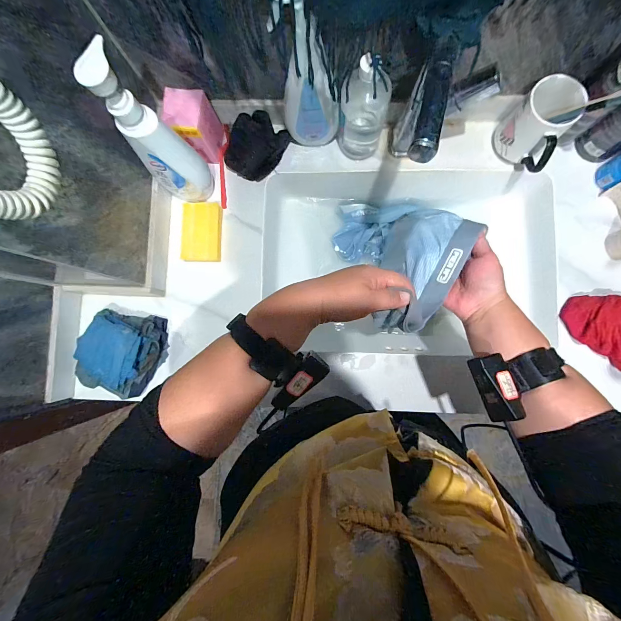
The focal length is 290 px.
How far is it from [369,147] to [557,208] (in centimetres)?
35.5

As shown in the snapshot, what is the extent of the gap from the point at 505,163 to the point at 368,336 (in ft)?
1.343

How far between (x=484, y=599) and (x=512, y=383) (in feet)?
0.722

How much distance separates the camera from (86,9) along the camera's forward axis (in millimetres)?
375

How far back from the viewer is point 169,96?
0.475m

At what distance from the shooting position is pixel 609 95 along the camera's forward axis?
41.1cm

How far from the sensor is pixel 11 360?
456mm

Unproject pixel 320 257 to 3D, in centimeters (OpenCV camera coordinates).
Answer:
(2.2, -11.8, 64.6)

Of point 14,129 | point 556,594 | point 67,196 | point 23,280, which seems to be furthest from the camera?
point 23,280

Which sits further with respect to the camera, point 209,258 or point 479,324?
point 209,258

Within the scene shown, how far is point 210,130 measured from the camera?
526mm

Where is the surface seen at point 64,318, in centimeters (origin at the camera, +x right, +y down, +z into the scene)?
(-44.1, 1.4, 52.7)

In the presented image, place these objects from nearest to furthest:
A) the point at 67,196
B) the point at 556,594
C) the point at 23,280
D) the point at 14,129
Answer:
the point at 556,594 → the point at 14,129 → the point at 67,196 → the point at 23,280

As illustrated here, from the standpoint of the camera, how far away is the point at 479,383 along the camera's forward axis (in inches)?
12.58

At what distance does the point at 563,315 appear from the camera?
514 mm

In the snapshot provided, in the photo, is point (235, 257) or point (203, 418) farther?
point (235, 257)

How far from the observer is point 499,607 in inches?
5.61

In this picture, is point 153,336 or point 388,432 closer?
point 388,432

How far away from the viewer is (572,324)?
19.88 inches

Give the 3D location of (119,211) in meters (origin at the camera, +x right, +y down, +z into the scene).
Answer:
(-0.295, -0.152, 0.452)

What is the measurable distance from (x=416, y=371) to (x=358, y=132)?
0.446 metres

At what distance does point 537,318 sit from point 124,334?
0.735m

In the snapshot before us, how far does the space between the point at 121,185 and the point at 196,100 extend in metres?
0.183
